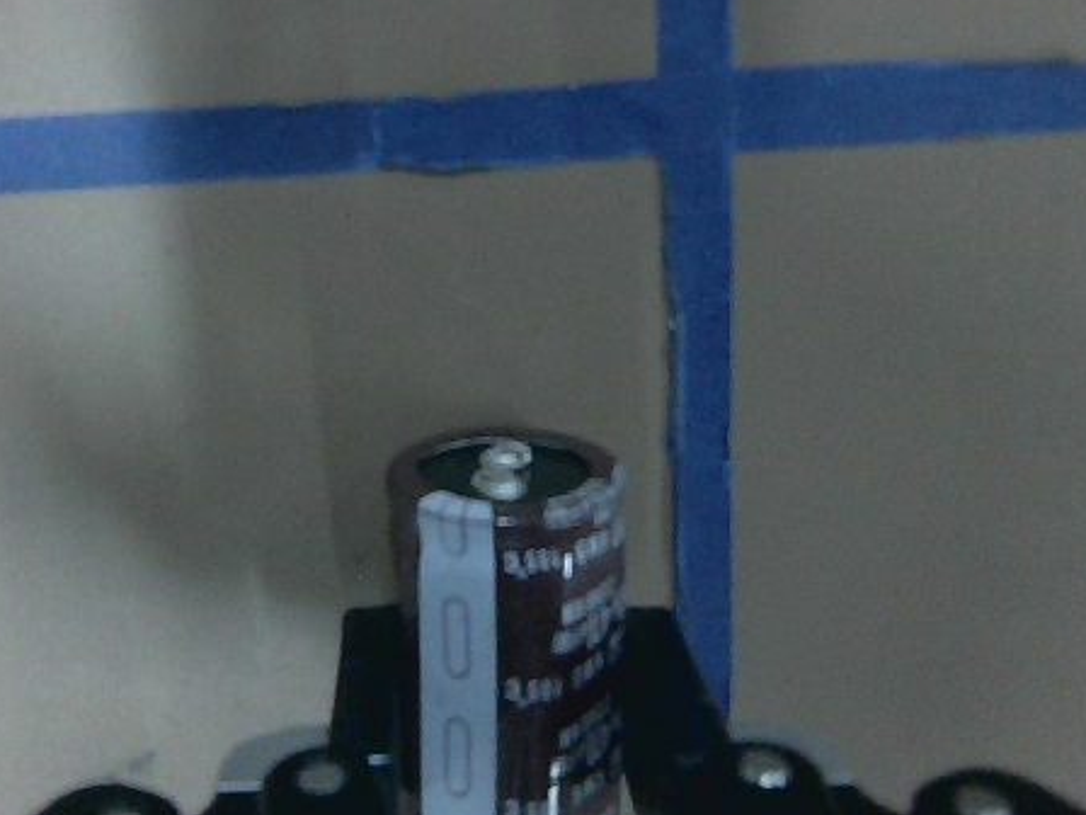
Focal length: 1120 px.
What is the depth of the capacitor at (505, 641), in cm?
14.1
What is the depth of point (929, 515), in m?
0.168
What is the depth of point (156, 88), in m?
0.151
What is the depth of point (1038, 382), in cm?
16.4
